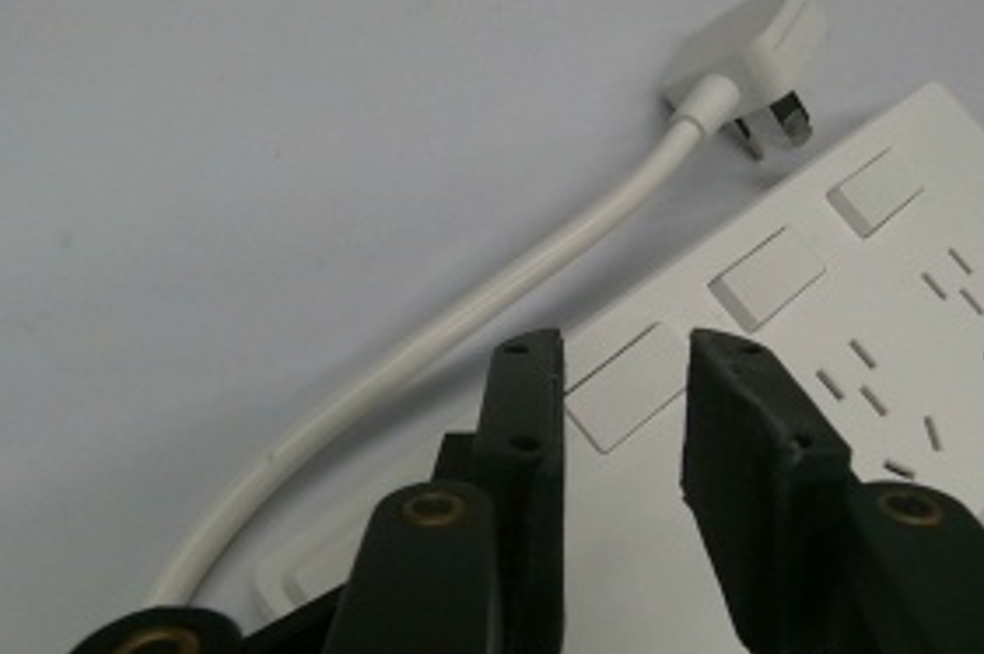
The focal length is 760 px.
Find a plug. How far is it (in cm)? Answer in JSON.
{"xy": [758, 43], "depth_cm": 17.6}
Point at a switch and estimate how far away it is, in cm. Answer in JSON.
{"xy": [779, 271], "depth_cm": 16.7}
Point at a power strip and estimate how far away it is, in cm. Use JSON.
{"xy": [905, 274], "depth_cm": 17.9}
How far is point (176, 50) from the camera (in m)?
0.171
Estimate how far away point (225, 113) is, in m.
0.170
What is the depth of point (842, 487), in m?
0.078
